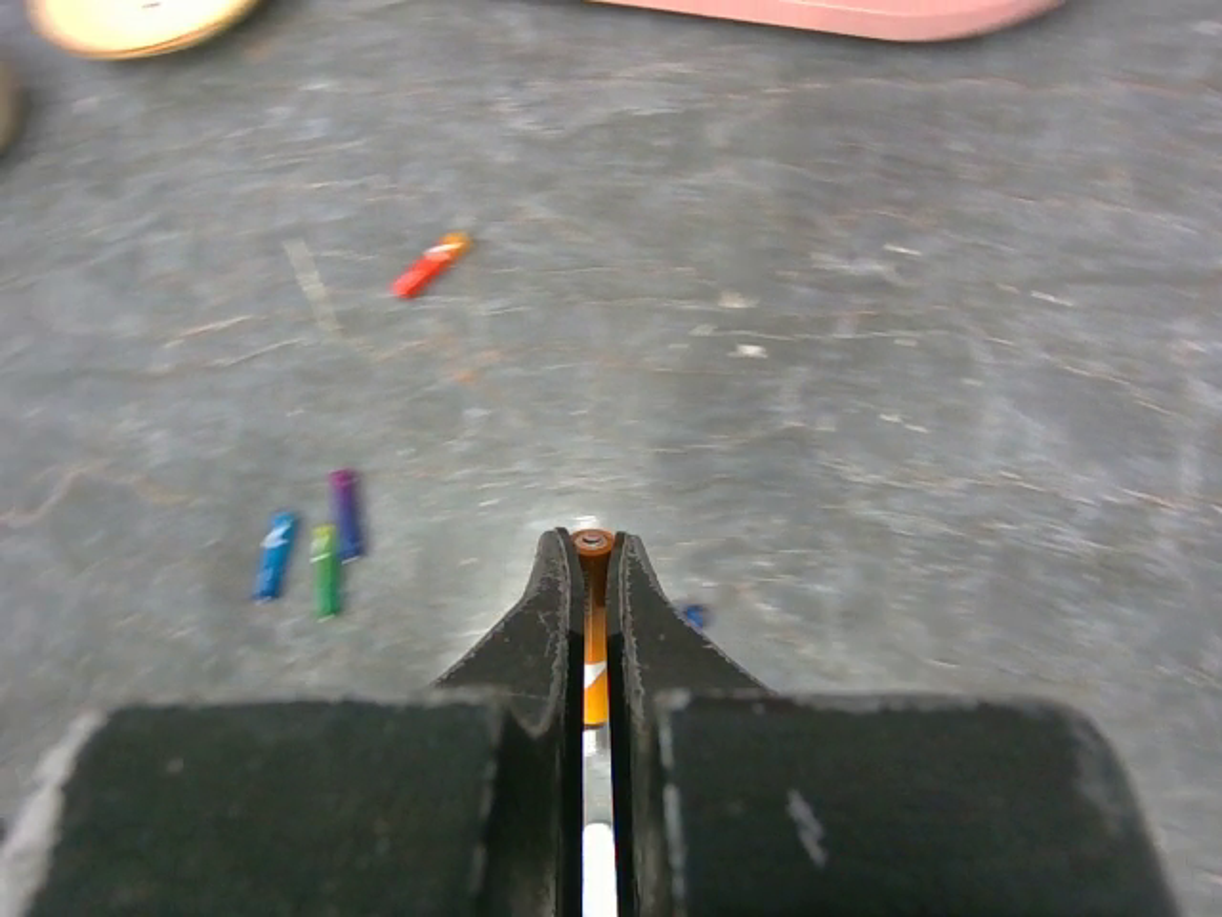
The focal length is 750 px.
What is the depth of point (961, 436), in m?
0.29
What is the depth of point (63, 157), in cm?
46.2
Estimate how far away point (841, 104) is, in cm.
33.6
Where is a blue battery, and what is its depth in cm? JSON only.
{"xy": [277, 543], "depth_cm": 35.6}
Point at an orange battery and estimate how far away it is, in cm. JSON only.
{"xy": [451, 247], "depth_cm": 36.4}
